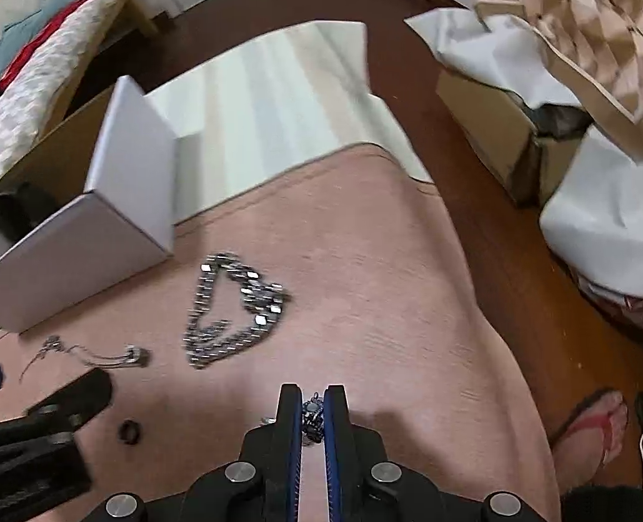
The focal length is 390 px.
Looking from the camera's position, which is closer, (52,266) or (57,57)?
(52,266)

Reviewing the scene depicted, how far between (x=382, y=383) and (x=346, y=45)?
0.31 meters

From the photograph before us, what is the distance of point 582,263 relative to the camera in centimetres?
46.2

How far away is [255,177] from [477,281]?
1.607ft

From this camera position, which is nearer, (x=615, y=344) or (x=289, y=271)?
(x=289, y=271)

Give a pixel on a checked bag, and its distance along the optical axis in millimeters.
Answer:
(596, 61), 419 millimeters

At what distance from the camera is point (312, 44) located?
0.29 m

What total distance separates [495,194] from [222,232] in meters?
0.61

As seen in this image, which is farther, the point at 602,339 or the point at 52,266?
the point at 602,339

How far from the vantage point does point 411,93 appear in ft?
2.87

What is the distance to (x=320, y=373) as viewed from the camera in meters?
0.16

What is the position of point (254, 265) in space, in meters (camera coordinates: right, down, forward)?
(-0.035, 0.002, 0.196)

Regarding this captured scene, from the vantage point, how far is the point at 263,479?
74 mm

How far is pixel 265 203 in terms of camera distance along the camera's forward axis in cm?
21.4

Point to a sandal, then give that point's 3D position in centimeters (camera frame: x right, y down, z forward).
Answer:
(604, 419), at (40.8, 21.4, 40.5)

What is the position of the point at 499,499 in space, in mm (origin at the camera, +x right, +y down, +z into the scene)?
(39, 50, 64)

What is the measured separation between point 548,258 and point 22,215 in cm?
73.0

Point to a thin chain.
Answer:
(313, 420)

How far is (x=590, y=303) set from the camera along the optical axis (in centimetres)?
51.9

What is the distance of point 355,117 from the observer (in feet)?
0.75
